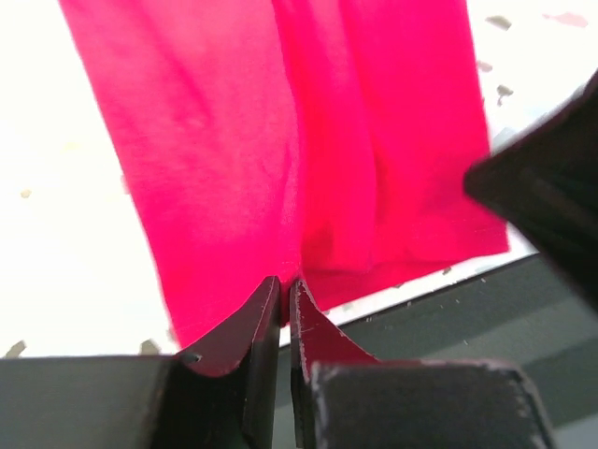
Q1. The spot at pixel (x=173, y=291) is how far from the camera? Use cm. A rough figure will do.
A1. 20

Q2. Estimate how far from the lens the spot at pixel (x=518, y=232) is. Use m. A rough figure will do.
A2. 0.13

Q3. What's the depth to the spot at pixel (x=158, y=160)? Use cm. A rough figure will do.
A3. 19

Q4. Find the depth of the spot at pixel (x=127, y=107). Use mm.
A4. 186

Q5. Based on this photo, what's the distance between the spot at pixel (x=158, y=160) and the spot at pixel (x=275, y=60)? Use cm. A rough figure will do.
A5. 8

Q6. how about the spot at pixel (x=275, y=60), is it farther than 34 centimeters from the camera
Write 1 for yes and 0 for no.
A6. 0

